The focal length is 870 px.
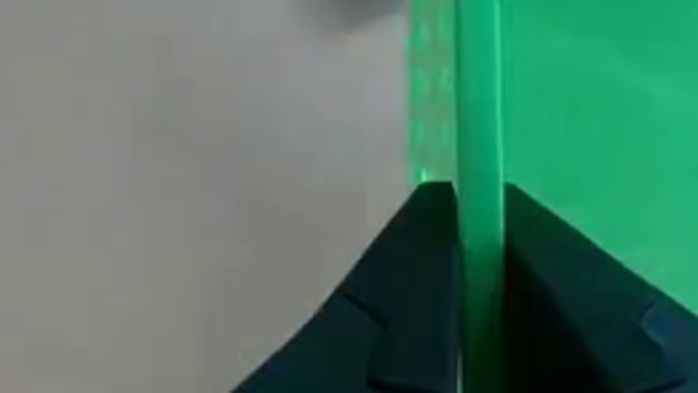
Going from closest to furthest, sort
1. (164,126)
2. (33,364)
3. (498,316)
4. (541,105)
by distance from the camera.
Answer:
(498,316), (541,105), (33,364), (164,126)

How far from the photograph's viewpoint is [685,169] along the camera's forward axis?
0.20 m

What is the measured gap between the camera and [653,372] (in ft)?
0.21

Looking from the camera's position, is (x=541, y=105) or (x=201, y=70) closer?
(x=541, y=105)

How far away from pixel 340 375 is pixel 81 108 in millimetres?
295

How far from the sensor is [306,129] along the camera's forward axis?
378mm

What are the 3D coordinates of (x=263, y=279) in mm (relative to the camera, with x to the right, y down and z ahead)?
(-33, 31, 349)

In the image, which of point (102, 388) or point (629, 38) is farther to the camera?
point (102, 388)

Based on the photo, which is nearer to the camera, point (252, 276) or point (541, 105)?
point (541, 105)

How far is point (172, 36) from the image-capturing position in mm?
364

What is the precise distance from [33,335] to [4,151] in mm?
66

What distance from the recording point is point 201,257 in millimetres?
341

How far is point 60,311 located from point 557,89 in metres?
0.20

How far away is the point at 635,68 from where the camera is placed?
19.7 cm

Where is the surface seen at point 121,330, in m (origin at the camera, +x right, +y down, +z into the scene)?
(-0.079, 0.046, 0.320)

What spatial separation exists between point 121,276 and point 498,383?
0.25 m

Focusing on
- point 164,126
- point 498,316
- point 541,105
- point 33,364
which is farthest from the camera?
point 164,126

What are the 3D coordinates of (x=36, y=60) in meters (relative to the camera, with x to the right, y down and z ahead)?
(-0.118, -0.052, 0.335)

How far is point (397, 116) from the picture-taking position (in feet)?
1.32

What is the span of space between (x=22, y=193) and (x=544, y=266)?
0.27 metres

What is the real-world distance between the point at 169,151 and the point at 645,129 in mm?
204

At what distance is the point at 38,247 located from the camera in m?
0.32

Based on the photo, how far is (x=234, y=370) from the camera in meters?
0.33
